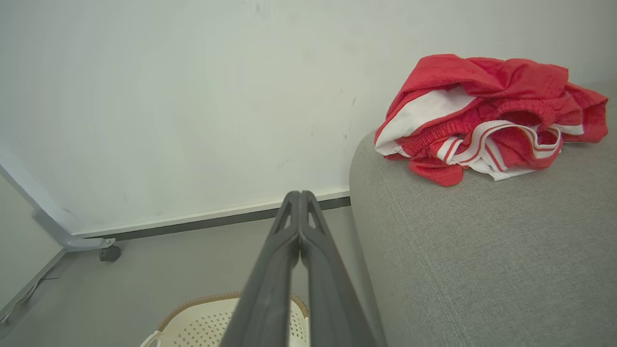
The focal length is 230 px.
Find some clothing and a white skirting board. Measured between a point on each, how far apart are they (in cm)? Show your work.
Clothing: at (485, 114), depth ~ 28.3 cm
White skirting board: at (262, 206), depth ~ 80.8 cm
Gap across the image ~ 40.4 cm
Depth gap = 80.8 - 28.3 = 52.5 cm
Straight-line distance = sqrt(gap across the image**2 + depth gap**2) = sqrt(40.4**2 + 52.5**2) = 66.2 cm
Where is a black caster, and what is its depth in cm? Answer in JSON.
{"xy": [110, 253], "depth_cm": 81.2}
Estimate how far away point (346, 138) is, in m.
0.666
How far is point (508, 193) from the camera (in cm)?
25.1
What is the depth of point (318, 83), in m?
0.584
